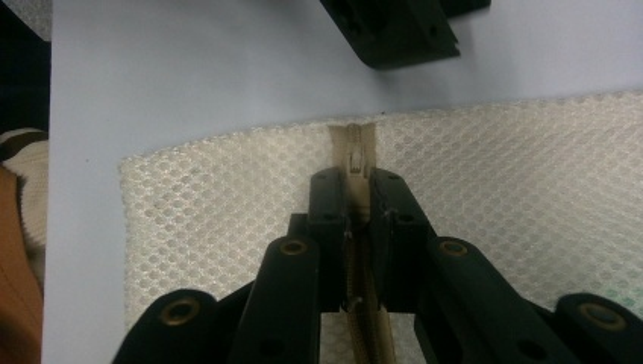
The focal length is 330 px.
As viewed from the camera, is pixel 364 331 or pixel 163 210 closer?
pixel 364 331

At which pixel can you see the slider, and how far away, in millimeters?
(357, 160), 101 millimeters

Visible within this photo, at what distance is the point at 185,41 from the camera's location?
12.9 cm

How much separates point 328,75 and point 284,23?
0.028 m

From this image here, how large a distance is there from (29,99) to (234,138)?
8.49 inches

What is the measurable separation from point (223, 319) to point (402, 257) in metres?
0.039

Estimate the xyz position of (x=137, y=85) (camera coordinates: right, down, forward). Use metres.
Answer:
(-0.071, -0.038, 0.127)

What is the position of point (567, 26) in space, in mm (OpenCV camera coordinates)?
(95, -60, 126)

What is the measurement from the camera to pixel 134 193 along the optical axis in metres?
0.120

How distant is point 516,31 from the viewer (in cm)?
12.6

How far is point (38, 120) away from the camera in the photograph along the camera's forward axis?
22.8 centimetres

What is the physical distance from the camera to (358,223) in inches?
3.73

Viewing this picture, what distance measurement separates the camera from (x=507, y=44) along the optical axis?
12.5cm

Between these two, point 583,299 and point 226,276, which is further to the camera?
point 226,276

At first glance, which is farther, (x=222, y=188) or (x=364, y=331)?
(x=222, y=188)

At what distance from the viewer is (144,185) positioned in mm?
120

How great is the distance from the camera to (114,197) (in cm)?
12.2

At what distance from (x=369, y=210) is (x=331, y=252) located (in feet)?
0.082
